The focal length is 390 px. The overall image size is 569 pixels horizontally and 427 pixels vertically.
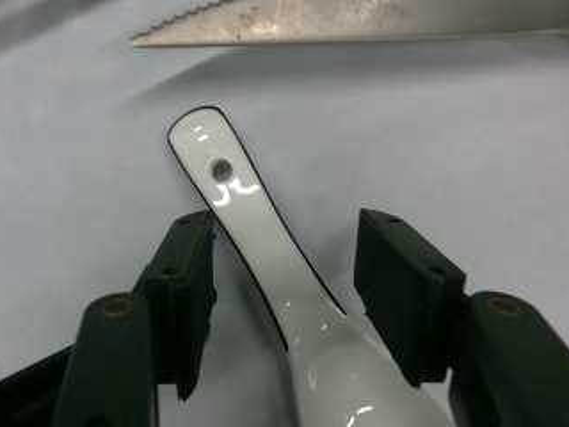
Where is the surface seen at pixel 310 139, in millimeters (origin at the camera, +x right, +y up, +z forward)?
(7, 22, 114)

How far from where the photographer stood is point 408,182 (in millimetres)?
119

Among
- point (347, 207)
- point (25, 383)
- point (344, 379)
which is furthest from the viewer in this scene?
point (347, 207)

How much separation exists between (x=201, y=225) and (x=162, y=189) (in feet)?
0.089

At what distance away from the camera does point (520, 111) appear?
0.124m

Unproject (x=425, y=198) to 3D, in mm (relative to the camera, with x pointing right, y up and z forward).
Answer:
(42, 5, 120)

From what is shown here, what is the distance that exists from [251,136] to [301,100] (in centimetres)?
1.8

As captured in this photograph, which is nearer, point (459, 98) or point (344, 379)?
point (344, 379)

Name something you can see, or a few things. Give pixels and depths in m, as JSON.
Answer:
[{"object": "white ceramic spoon", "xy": [269, 241], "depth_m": 0.111}, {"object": "serrated knife", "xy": [374, 22], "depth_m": 0.103}]

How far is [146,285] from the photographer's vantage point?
0.216ft

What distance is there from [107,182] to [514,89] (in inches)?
4.91

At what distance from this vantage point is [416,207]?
11.9cm

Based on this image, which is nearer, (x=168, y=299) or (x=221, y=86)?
(x=168, y=299)

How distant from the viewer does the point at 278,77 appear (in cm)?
11.2

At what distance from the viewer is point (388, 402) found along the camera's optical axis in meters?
0.096

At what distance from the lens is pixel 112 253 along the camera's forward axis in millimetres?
105

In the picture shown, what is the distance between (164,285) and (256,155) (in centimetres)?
5.6

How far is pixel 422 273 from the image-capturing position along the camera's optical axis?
7.0cm
